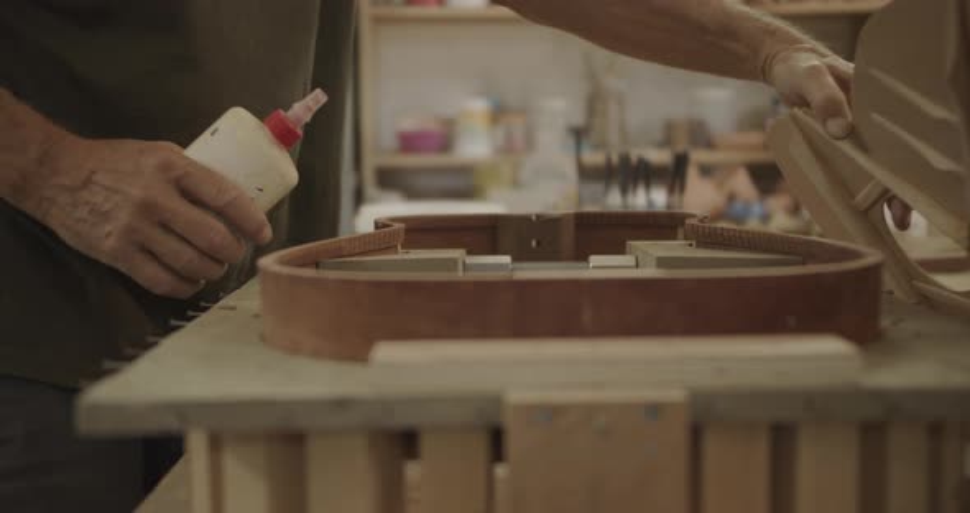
Please, the length of the wooden plank near 637,359? Answer: ~11.1 inches
Please, the length of the container on shelf near 549,161? Answer: ~8.1 inches
Please, the length of the jar on shelf near 474,129? Answer: ~5.0 inches
Please, the length of the wooden spacer block near 709,258? Answer: ~4.7 inches
Depth check: which is nearer the camera, the container on shelf near 549,161 or the glue bottle near 257,148? Answer: The glue bottle
